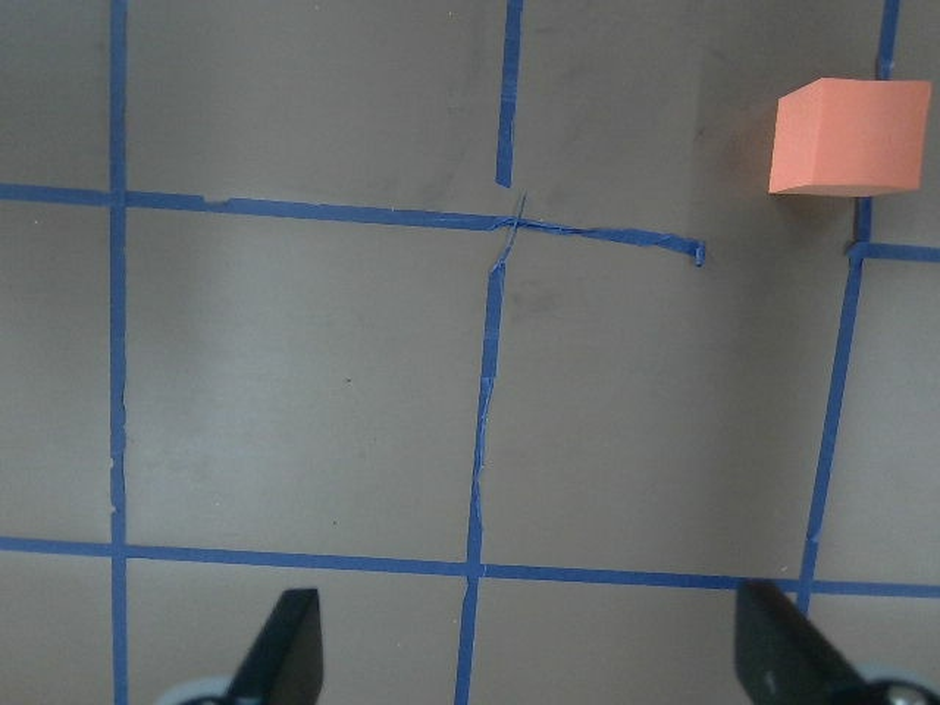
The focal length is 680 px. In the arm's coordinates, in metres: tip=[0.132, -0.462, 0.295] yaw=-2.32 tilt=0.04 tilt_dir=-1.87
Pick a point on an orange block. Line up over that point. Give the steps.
Orange block: at (849, 135)
Spot straight below the gripper: (480, 402)
Gap right in the picture ~ 0.206 m
Gap up in the picture ~ 0.157 m
Picture right, in the arm's axes = (cos(yaw), sin(yaw)) = (cos(-2.32), sin(-2.32)) = (-0.681, -0.732)
Picture up, in the arm's axes = (-sin(yaw), cos(yaw)) = (0.732, -0.681)
Move = gap right * picture right + gap up * picture up = 0.206 * (-0.681, -0.732) + 0.157 * (0.732, -0.681) = (-0.025, -0.258) m
New position = tip + move = (0.132, -0.462) + (-0.025, -0.258) = (0.107, -0.720) m
Length of the move = sqrt((-0.025)**2 + (-0.258)**2) = 0.259 m
Lined up before the move (within 0.02 m)? 0.259 >= 0.02, so no
